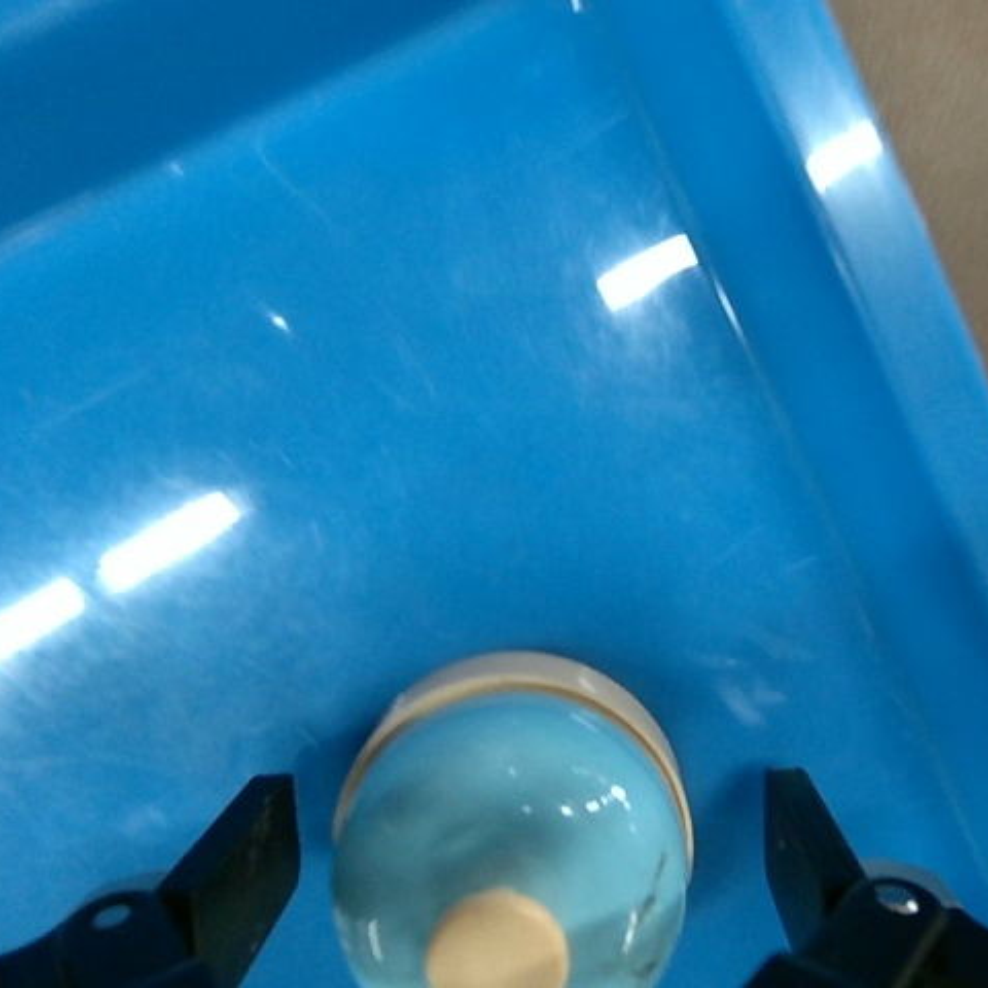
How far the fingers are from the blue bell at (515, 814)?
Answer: 5 cm
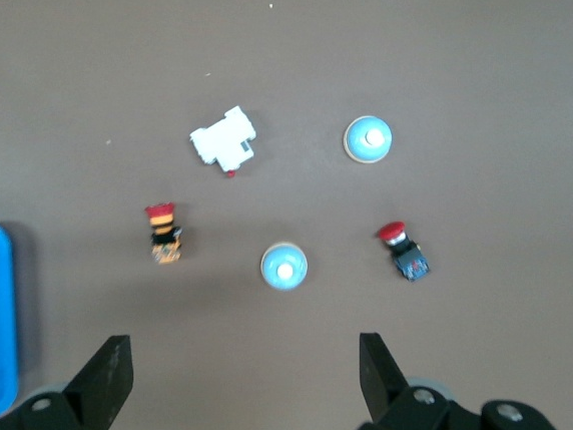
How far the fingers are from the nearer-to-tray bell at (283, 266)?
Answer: 36 cm
